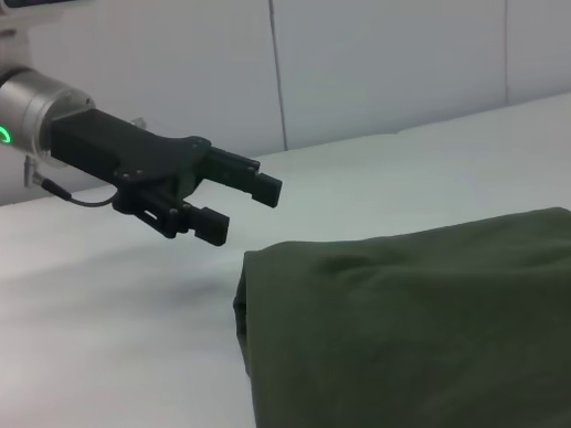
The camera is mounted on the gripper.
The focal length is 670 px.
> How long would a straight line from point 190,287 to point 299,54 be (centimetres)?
Approximately 51.3 cm.
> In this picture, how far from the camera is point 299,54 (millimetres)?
Around 914 mm.
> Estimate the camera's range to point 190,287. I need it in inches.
Its depth is about 19.2 in.
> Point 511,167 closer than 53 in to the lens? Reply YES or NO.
YES.
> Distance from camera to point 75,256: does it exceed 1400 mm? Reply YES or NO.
NO.
